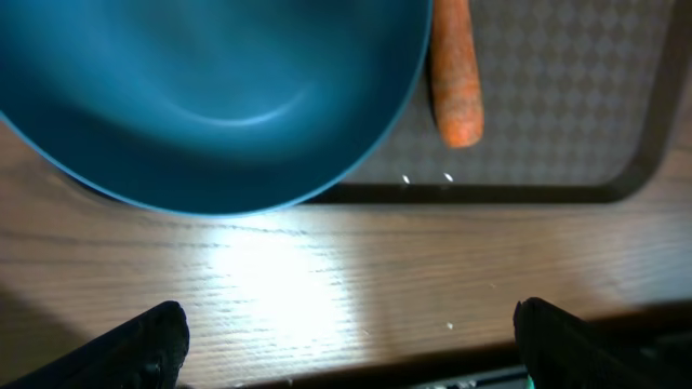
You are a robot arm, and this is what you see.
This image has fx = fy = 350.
Query: In standard image coordinates, is the x value of the dark-blue bowl @ (208, 106) greater than half the image width?
Result: no
Query: For the quickest grab of the carrot, should the gripper parked at the right or left edge of the picture be used?
Result: right
Query: Suppose you stand behind the camera facing the same way. Which shoulder, right or left, is the carrot closer to?
Result: right
